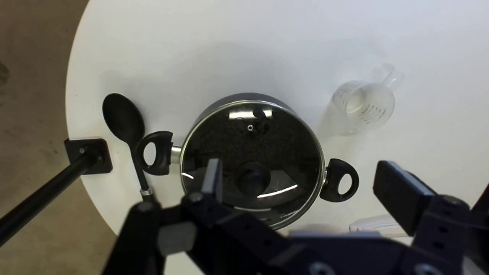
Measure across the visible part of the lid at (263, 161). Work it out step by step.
Real size ≈ 23.7 cm
Edges: (191, 132), (321, 185)
Size in pixels = √((321 − 191)² + (185 − 132)²) = 140 px
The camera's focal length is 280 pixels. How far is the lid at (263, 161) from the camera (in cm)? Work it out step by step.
Distance = focal length × real size ÷ size in pixels = 280 × 23.7 ÷ 140 = 47.4 cm
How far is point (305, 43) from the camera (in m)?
0.52
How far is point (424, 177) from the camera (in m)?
0.61
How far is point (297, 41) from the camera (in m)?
0.51
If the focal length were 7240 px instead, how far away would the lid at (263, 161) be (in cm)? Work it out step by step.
Distance = focal length × real size ÷ size in pixels = 7240 × 23.7 ÷ 140 = 1225.6 cm
